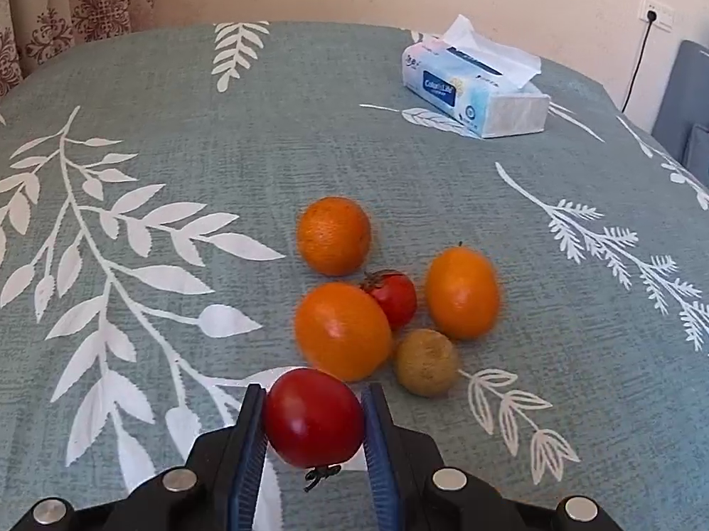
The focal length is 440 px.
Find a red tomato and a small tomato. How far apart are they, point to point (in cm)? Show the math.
Red tomato: at (313, 417), depth ≈ 10.5 cm
Small tomato: at (392, 298), depth ≈ 18.8 cm
Difference across the image ≈ 4.3 cm
Depth difference = 18.8 - 10.5 = 8.3 cm
Straight-line distance = √(difference across the image² + depth difference²) = √(4.3² + 8.3²) = 9.3 cm
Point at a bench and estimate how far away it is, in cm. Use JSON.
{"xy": [35, 456], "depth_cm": 14.3}
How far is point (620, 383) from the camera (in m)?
0.18
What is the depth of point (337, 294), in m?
0.17
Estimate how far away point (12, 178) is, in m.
0.26
